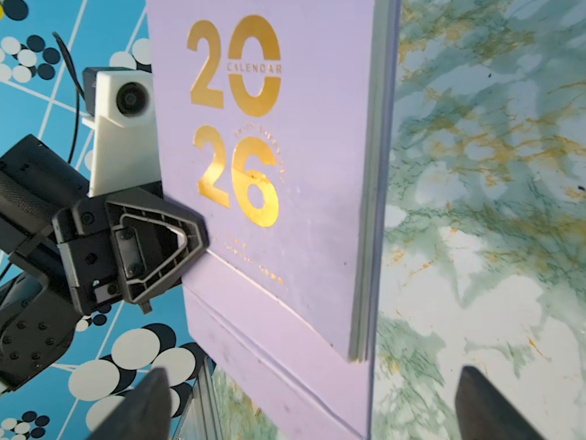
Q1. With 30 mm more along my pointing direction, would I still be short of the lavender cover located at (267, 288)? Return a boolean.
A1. True

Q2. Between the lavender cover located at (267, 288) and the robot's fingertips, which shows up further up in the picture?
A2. The lavender cover located at (267, 288)

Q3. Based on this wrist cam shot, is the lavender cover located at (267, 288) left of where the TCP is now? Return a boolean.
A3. True

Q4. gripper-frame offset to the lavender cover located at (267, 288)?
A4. 16 mm to the left, 32 mm down, 68 mm forward

